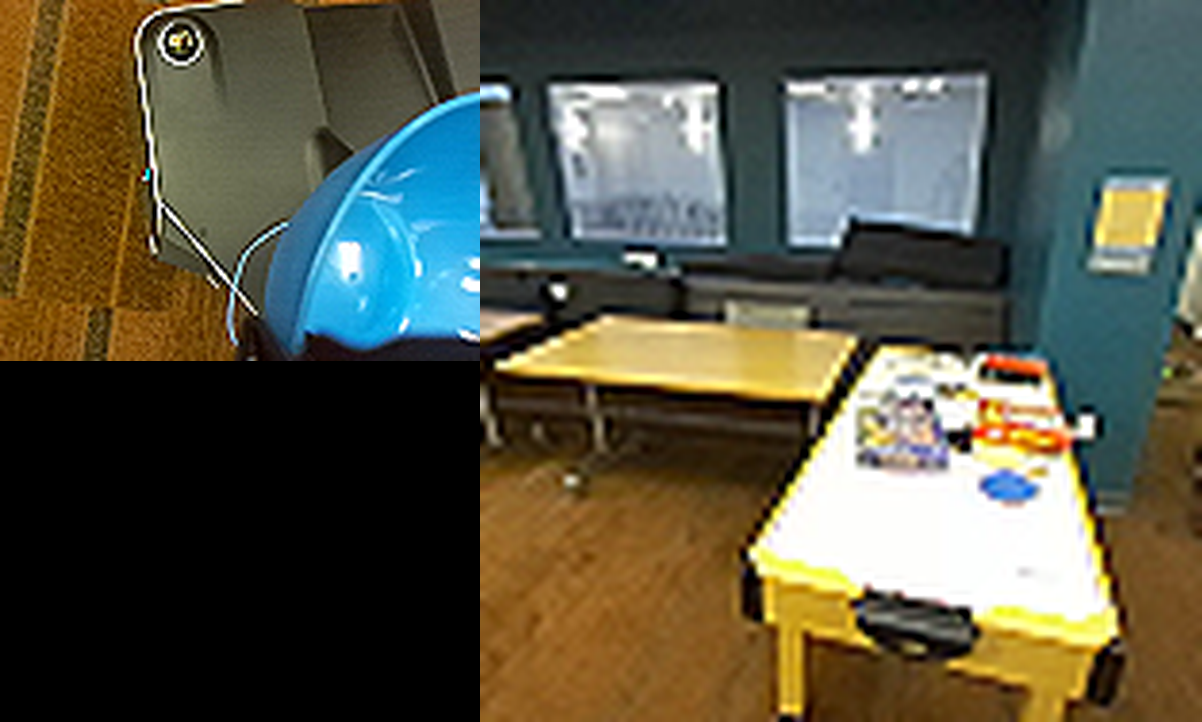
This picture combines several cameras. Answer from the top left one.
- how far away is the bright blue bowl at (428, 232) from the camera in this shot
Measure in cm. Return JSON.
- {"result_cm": 19.7}
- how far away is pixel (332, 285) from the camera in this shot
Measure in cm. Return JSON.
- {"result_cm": 17.9}
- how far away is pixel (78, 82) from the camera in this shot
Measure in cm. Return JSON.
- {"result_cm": 66.6}
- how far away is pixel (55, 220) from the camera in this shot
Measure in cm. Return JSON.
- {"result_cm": 65.6}
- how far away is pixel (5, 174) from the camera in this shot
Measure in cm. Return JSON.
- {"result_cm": 63.7}
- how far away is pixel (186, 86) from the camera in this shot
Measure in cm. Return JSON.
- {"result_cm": 41.6}
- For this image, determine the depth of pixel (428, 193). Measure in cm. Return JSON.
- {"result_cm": 18.8}
